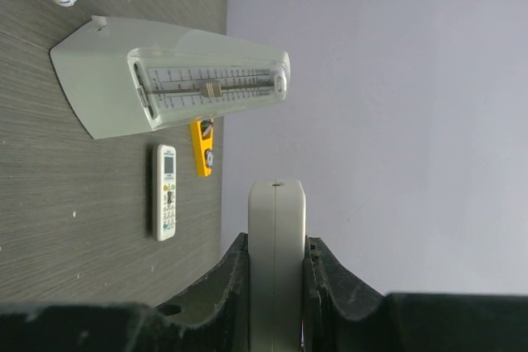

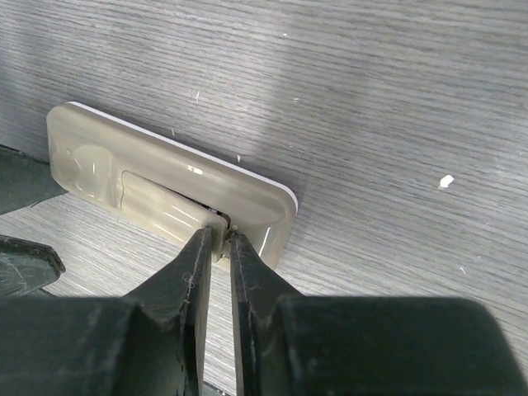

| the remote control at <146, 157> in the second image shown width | 4.4 cm |
